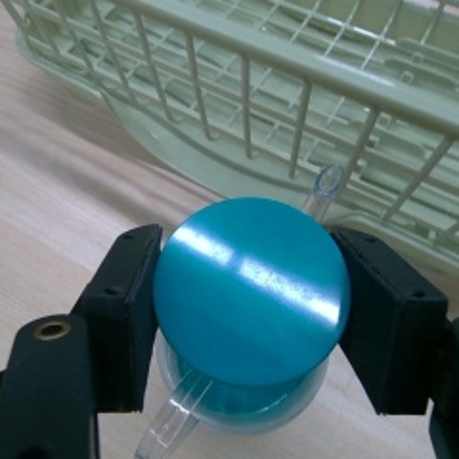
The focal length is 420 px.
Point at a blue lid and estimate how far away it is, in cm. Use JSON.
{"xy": [249, 284], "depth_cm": 7.8}
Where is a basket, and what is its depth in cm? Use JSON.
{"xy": [264, 90], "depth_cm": 31.6}
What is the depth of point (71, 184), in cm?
31.3
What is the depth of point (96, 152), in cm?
32.6
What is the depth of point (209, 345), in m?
0.073
